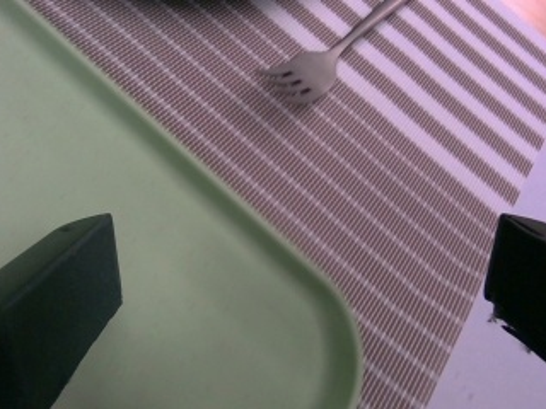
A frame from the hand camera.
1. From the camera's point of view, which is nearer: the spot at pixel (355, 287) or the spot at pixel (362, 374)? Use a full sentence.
Looking at the spot at pixel (355, 287) and the spot at pixel (362, 374), what sits nearer the lens is the spot at pixel (362, 374).
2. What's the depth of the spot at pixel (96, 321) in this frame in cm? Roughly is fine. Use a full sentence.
Looking through the camera, the spot at pixel (96, 321) is about 8 centimeters away.
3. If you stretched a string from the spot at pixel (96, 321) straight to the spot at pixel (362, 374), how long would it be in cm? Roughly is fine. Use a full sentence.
The straight-line distance between the spot at pixel (96, 321) and the spot at pixel (362, 374) is 9 centimeters.
